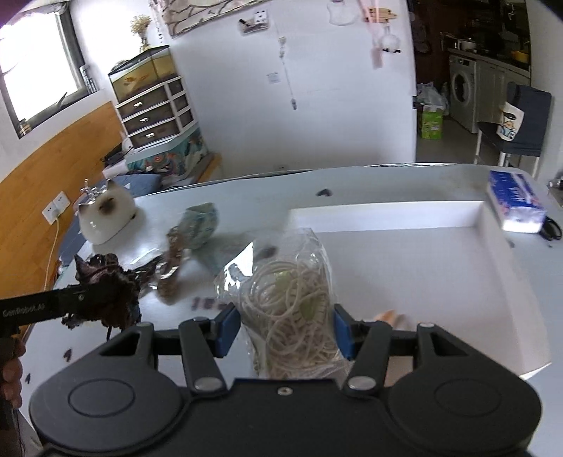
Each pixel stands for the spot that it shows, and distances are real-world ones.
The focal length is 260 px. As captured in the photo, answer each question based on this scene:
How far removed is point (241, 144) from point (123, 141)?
0.732 meters

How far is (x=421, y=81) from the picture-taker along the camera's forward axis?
2.384 metres

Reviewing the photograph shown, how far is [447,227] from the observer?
36.4cm

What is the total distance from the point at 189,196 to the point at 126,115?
2.967ft

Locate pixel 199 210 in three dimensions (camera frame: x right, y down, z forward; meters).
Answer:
(-0.148, -0.058, 0.423)

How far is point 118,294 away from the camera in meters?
0.190

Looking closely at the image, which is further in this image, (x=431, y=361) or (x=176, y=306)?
(x=176, y=306)

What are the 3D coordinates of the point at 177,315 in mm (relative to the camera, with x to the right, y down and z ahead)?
(-165, 108, 362)

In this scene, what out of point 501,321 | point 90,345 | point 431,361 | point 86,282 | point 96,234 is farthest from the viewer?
point 96,234

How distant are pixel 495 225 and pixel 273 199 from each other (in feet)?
1.343

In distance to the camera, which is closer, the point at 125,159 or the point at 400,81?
the point at 400,81

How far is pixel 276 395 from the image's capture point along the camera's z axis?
2.03 inches

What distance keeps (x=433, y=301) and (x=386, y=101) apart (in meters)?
1.140

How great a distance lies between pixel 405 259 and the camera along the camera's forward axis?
13.53 inches

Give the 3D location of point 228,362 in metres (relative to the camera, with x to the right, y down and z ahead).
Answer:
(-0.072, 0.145, 0.293)

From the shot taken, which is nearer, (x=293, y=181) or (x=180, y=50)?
(x=293, y=181)

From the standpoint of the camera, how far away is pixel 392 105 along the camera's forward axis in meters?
1.085

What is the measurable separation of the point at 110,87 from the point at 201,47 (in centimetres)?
67.0

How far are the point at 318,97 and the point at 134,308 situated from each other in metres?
1.238

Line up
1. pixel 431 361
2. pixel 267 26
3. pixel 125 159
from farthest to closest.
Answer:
pixel 125 159
pixel 267 26
pixel 431 361

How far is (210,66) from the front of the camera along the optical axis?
1.052 metres

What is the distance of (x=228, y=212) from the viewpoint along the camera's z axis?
52.6 cm

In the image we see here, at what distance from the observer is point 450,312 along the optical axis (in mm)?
270
